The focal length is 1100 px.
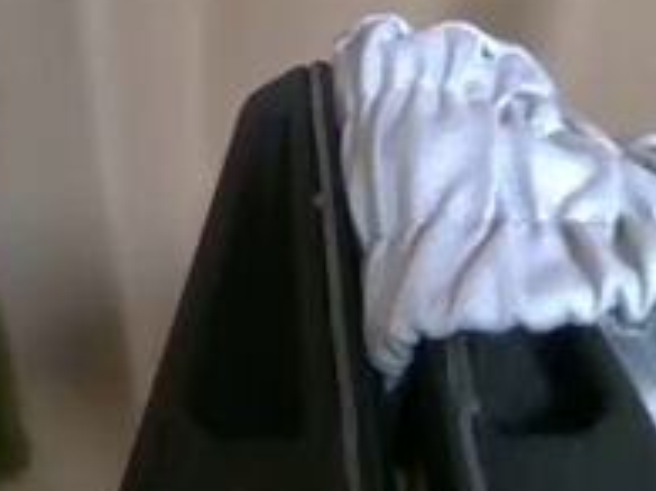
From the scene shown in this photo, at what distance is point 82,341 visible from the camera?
76.5cm

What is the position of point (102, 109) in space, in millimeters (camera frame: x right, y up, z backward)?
(-138, 84, -657)

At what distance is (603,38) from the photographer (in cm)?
83.0

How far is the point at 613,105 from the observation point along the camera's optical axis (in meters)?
0.889

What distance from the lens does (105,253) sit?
72.8 cm

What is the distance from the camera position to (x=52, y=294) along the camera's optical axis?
2.375 ft

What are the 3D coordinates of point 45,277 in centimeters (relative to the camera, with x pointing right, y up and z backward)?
(-18.6, -2.0, -71.3)

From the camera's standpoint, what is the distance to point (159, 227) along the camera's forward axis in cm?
73.8

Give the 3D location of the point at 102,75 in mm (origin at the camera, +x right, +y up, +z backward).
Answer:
(-135, 102, -641)

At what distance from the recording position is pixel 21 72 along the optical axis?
24.06 inches

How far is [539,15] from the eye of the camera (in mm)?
778

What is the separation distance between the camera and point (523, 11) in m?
0.771
